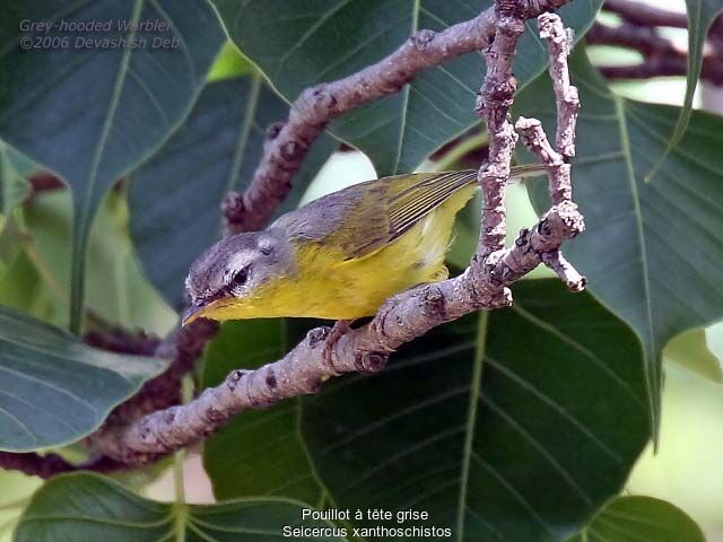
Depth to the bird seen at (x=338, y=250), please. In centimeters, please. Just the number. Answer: 40.2
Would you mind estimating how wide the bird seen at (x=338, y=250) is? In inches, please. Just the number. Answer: 1.3
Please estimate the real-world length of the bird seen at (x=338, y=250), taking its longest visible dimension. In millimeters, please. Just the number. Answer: 102
